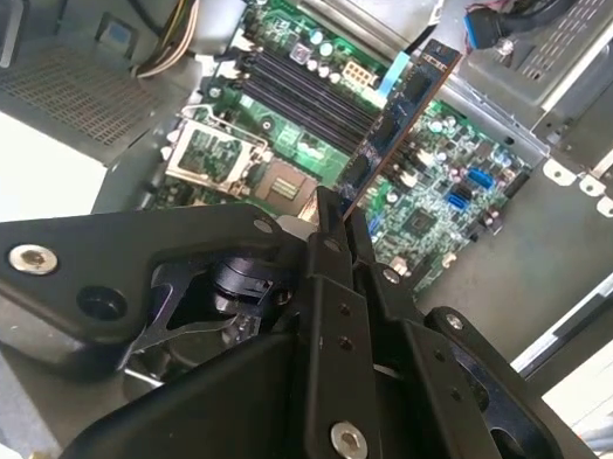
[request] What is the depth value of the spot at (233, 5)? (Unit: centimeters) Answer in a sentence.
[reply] In this image, the depth of the spot at (233, 5) is roughly 31.6 cm.
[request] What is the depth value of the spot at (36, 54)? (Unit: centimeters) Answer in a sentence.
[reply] In this image, the depth of the spot at (36, 54) is roughly 26.6 cm.
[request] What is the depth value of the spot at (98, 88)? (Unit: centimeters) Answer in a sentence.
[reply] In this image, the depth of the spot at (98, 88) is roughly 27.3 cm.
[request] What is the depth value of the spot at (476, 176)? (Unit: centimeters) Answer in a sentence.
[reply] In this image, the depth of the spot at (476, 176) is roughly 35.5 cm.
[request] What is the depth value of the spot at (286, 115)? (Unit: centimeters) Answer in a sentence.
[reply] In this image, the depth of the spot at (286, 115) is roughly 33.6 cm.
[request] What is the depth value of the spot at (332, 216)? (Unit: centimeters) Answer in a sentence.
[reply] In this image, the depth of the spot at (332, 216) is roughly 14.3 cm.
